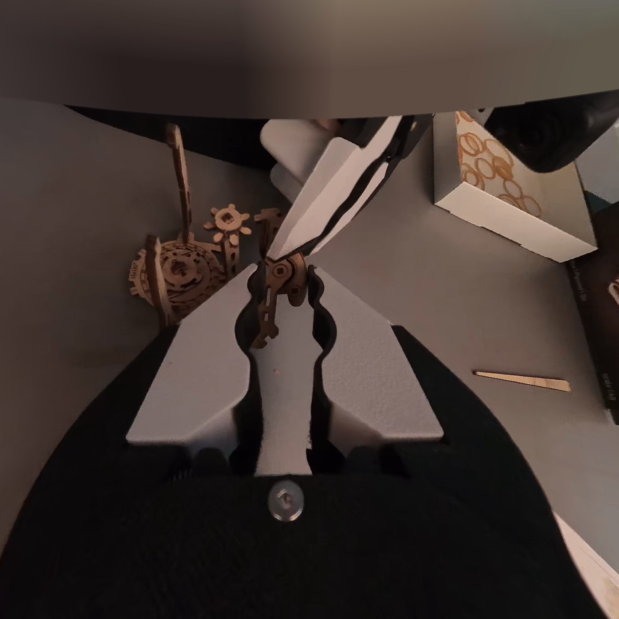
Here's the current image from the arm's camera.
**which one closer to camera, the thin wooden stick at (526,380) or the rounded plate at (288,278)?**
rounded plate

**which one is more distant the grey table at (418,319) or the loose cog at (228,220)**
grey table

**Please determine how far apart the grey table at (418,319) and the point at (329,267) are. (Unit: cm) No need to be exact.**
8

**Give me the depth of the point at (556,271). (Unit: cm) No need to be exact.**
33

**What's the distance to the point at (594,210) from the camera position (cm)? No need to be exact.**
41

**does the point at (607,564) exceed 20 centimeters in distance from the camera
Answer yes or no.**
Yes

